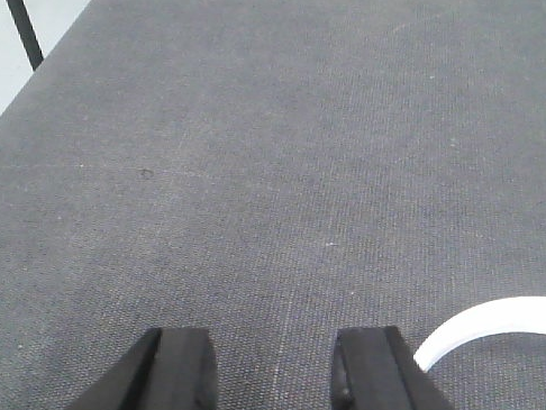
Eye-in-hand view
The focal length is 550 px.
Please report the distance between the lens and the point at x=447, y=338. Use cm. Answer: Its depth is about 28.1 centimetres.
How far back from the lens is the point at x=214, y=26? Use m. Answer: Around 0.487 metres.
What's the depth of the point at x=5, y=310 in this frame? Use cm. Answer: Maybe 30.2 centimetres.
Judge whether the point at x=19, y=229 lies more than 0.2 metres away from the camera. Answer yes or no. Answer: yes
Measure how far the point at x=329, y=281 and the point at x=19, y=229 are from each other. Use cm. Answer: 18.9 centimetres
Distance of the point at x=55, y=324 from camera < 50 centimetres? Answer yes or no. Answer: yes
